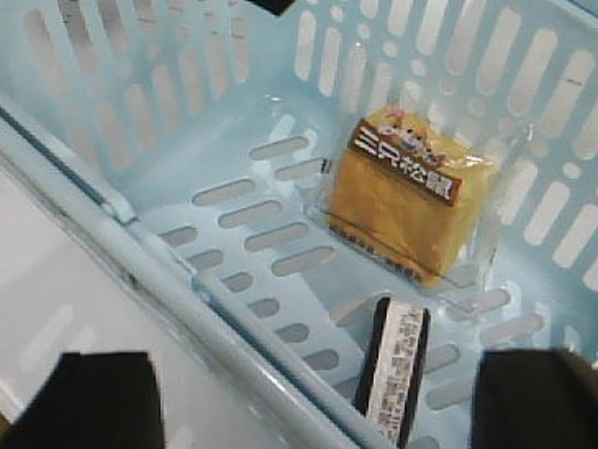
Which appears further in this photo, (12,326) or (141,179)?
(141,179)

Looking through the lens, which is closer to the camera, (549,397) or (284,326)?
(549,397)

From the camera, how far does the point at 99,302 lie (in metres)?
0.448

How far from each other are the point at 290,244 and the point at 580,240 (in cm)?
15.6

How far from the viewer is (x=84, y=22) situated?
375 millimetres

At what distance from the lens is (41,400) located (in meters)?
0.099

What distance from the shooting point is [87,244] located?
27.0 cm

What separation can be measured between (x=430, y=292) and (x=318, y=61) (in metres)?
0.151

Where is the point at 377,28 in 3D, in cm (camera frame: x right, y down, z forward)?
(4.2, -10.4, 42.7)

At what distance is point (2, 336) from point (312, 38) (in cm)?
23.9

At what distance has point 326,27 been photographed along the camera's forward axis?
1.491 feet

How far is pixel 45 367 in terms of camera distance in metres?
0.428

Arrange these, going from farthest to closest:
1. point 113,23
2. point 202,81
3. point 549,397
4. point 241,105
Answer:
point 241,105
point 202,81
point 113,23
point 549,397

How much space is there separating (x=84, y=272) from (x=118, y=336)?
1.77 inches

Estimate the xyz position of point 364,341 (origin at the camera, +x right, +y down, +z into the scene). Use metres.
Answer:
(0.035, 0.063, 0.435)

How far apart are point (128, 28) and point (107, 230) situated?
17.3 cm

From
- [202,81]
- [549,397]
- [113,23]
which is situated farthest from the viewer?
[202,81]

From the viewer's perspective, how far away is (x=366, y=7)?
1.389ft

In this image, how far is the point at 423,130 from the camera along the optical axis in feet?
1.290

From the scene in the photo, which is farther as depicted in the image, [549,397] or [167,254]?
[167,254]

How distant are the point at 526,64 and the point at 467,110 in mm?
51

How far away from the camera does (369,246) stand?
441 mm

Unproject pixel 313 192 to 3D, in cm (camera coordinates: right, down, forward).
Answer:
(0.9, -1.9, 48.2)
